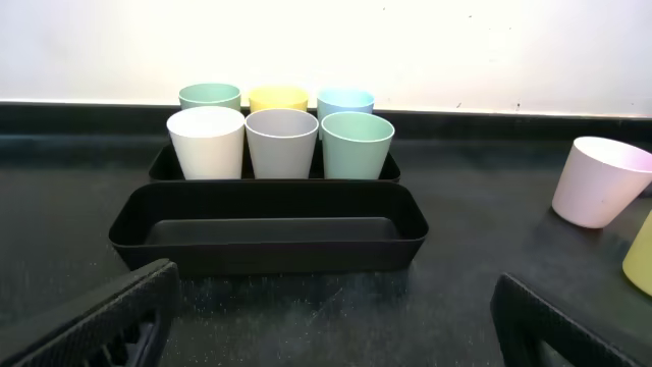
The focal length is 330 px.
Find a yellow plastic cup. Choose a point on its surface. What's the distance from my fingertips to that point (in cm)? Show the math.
Where the fingertips would meet: pixel (319, 306), depth ~ 9.6 cm
Yellow plastic cup: pixel (281, 93), depth ~ 42.8 cm
Ahead = object depth - fingertip depth = 42.8 - 9.6 = 33.2 cm
Right of the fingertips ~ -4.8 cm
Down from the fingertips ~ -15.4 cm
Distance = sqrt(ahead**2 + right**2 + down**2) = sqrt(33.2**2 + (-4.8)**2 + (-15.4)**2) = 36.9 cm
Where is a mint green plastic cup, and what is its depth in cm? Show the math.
Location: (365, 143)
Edge pixels: (323, 145), (389, 145)
Apparent size = 389 - 323 = 66 px
Real size ~ 6.7 cm
Depth = focal length * real size / apparent size = 330 * 6.7 / 66 = 33.5 cm
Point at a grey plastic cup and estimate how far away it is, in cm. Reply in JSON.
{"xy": [281, 127], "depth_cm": 38.3}
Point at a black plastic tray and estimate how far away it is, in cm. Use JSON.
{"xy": [229, 227], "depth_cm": 32.1}
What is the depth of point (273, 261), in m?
0.27
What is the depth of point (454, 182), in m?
0.42
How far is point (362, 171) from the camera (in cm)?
34.3
